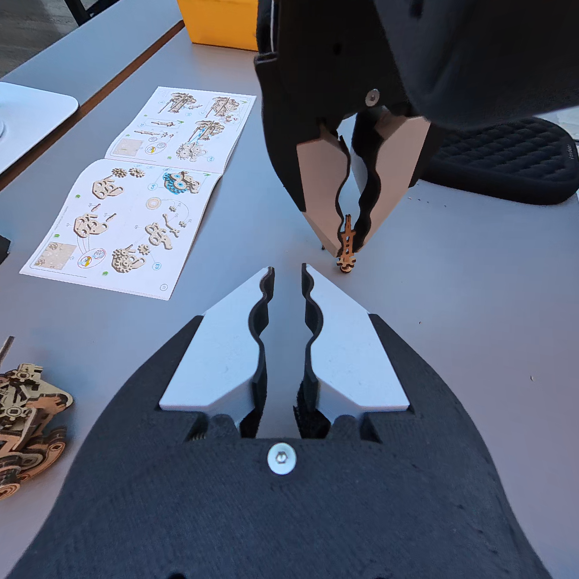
<question>Does the gap between the lens and the open instruction booklet seen at (134, 200) exceed 50 centimeters?</question>
<answer>No.</answer>
<question>Could you estimate how far the yellow box seen at (225, 22) is from the camera? (Unit: centimeters)</question>
<answer>Roughly 36.1 centimeters.</answer>
<question>How far is the spot at pixel (533, 445) from me, looking through this camera? (Unit: centimeters)</question>
<answer>Roughly 15.8 centimeters.</answer>
<question>Which is farther from the spot the photo was taken from, the pin seen at (347, 242) or the spot at pixel (178, 54)?</question>
<answer>The spot at pixel (178, 54).</answer>
<question>What's the z-distance of the partly built wooden model seen at (25, 419) from the camera? (Unit: centimeters)</question>
<answer>Roughly 13.9 centimeters.</answer>
<question>i need the depth for the spot at pixel (166, 172)
(Unit: centimeters)</question>
<answer>Roughly 26.1 centimeters.</answer>
